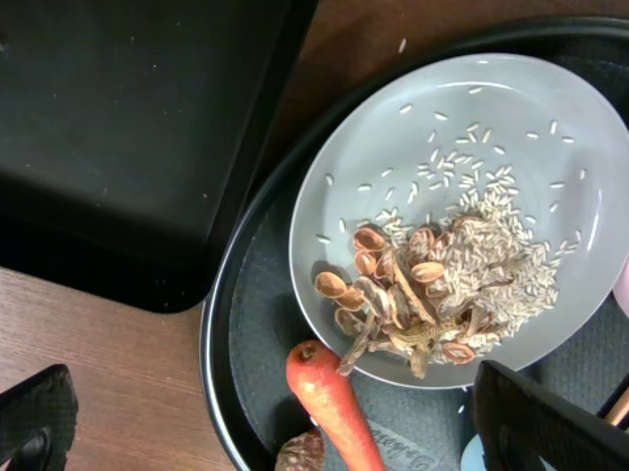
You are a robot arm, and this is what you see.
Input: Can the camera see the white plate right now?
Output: Yes.
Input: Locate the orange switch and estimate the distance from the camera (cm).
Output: Orange switch not visible.
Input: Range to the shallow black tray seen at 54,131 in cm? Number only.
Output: 20.4
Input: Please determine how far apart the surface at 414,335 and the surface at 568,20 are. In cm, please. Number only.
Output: 17.5
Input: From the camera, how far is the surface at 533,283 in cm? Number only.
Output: 26.0
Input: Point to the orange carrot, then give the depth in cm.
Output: 332,408, 25.2 cm
